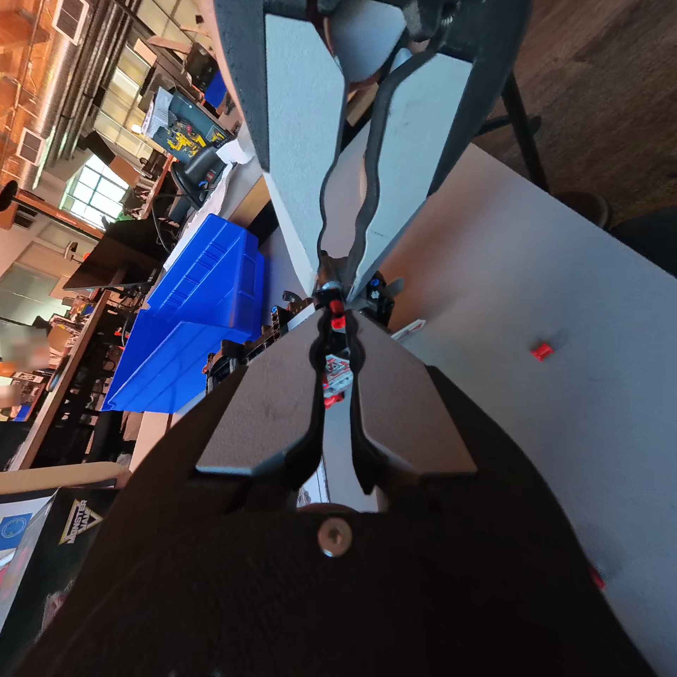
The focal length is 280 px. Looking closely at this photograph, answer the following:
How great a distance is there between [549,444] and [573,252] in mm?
108

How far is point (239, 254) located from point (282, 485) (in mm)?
405

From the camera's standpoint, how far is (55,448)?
1345mm

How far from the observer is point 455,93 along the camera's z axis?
96 millimetres

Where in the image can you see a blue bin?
(198, 322)

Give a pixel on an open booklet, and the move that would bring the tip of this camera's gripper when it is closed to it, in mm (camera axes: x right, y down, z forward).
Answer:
(337, 370), offset (0, 34, 22)

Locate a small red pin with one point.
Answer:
[336, 311]

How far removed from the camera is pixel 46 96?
4.710 meters

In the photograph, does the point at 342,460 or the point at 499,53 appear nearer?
the point at 499,53

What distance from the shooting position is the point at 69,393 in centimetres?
150.6

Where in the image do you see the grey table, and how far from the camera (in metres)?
[549, 274], 0.167 metres

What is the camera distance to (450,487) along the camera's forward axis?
6.2cm

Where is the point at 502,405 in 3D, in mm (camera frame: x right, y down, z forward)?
(91, 37, 159)

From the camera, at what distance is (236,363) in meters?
0.214

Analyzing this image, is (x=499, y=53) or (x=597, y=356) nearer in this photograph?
(x=499, y=53)

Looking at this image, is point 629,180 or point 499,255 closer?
point 499,255

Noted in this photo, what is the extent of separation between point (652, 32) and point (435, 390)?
1.546 meters

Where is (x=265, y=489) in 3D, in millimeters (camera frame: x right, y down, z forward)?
(-15, 32, 60)

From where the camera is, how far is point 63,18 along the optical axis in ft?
13.749

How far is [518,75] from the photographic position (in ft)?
3.886

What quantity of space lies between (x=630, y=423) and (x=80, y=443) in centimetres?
255.2
